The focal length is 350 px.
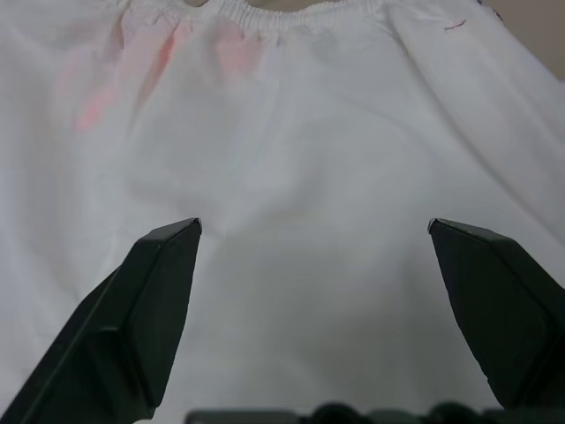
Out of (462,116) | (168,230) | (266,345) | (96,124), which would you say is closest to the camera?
(168,230)

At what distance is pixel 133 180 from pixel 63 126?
81mm

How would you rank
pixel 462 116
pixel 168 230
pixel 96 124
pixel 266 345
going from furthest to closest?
pixel 96 124
pixel 462 116
pixel 266 345
pixel 168 230

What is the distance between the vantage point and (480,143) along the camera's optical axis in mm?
156

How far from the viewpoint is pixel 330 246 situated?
0.482ft

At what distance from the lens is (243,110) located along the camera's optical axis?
0.635ft

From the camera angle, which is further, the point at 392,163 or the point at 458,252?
the point at 392,163

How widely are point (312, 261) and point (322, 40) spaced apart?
14.0 centimetres

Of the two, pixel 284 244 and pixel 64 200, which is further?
pixel 64 200

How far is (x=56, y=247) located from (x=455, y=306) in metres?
0.182

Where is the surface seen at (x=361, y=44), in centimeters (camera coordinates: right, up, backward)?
(4.5, 9.7, -19.9)

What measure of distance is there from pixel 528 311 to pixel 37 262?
0.665 feet

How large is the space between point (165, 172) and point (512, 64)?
0.186m

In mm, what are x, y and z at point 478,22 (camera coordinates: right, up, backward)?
(104, 101, -183)

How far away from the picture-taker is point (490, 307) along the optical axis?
0.075 metres

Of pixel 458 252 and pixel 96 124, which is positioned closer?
pixel 458 252

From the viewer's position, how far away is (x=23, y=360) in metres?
0.154

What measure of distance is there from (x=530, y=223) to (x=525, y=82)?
7.9cm

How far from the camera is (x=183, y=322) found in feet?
0.283

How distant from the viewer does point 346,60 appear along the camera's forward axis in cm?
19.5

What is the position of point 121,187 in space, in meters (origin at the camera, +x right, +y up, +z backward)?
(-0.086, 0.014, -0.186)

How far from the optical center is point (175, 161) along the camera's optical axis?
0.606ft

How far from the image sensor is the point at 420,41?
7.32 inches
